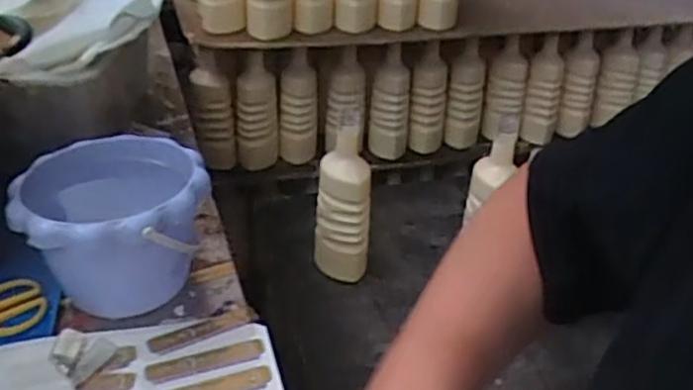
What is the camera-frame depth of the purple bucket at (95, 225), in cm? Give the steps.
Edge pixels: (7, 189), (210, 189)
True size across the view ~ 17.5 cm
Apparent size = 210 - 7 = 203 px
Focal length ~ 700 px
Depth = focal length * true size / apparent size = 700 * 17.5 / 203 = 60.3 cm
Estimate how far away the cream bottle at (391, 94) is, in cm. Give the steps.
Edge pixels: (393, 43), (386, 159)
True size across the view ~ 24.4 cm
Apparent size = sqrt((393 - 386)**2 + (159 - 43)**2) = 116 px
Depth = focal length * true size / apparent size = 700 * 24.4 / 116 = 147.2 cm
